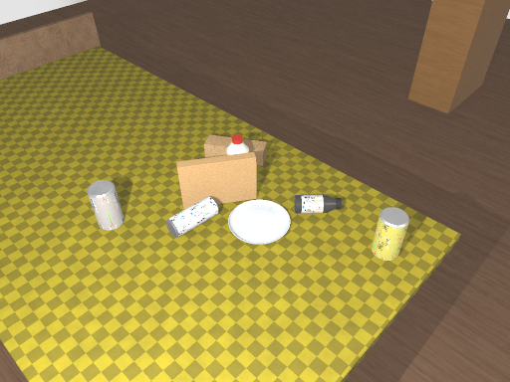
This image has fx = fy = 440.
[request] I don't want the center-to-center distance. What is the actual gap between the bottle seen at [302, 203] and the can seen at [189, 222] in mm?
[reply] 202
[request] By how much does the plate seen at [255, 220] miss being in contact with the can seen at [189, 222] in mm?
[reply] 30
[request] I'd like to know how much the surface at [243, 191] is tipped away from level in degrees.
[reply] 90
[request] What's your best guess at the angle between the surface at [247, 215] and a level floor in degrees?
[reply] 0
